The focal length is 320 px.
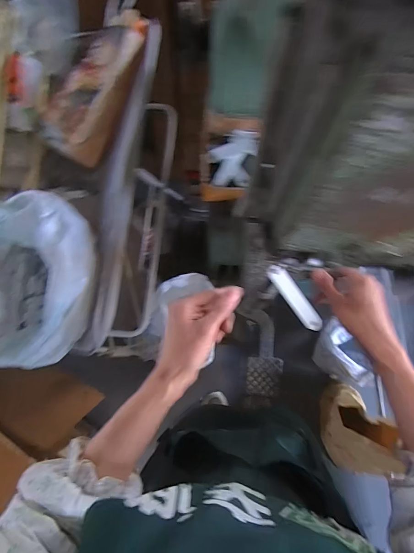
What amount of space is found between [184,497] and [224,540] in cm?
7.1

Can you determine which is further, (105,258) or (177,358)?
(105,258)

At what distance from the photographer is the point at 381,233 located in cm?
16.7

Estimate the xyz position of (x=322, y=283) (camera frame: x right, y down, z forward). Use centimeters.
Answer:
(15.0, 0.9, 41.9)

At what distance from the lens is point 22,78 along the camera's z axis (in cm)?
73.7

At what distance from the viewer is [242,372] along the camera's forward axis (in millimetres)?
1264

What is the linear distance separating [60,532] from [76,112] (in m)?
0.703

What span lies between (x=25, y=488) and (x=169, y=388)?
0.159 meters

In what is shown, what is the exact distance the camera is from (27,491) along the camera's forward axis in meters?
0.299

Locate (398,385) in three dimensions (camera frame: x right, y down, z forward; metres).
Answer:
(0.200, 0.114, 0.338)

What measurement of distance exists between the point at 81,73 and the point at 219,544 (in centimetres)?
85.5

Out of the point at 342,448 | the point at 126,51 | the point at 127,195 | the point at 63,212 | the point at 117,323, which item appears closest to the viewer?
the point at 63,212

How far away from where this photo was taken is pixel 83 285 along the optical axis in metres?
0.540

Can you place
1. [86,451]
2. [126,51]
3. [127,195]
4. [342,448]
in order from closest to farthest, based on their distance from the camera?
1. [86,451]
2. [127,195]
3. [126,51]
4. [342,448]

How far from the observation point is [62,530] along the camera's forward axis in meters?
0.279

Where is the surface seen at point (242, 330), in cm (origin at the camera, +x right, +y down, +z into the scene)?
(13.7, 21.0, 125.8)

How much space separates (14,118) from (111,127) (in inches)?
9.30

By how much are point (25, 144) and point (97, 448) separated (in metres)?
0.714

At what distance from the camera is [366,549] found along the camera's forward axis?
26.2 cm

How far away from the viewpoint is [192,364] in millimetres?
333

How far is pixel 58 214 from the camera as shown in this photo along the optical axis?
1.668 feet

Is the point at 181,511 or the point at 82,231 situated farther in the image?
the point at 82,231
